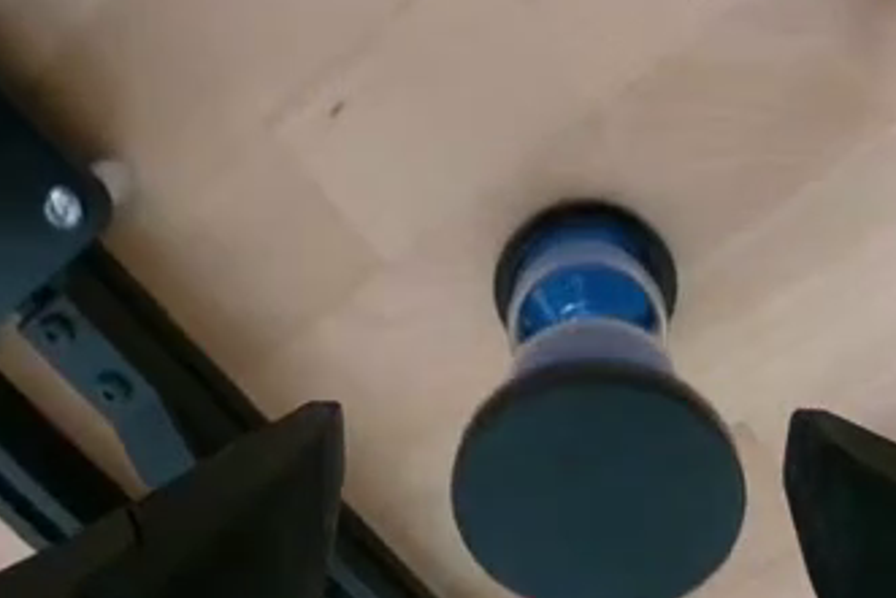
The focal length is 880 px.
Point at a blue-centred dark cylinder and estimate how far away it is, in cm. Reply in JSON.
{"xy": [594, 445], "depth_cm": 12.9}
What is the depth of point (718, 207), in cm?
22.2
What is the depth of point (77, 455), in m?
0.241
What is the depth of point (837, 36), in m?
0.205
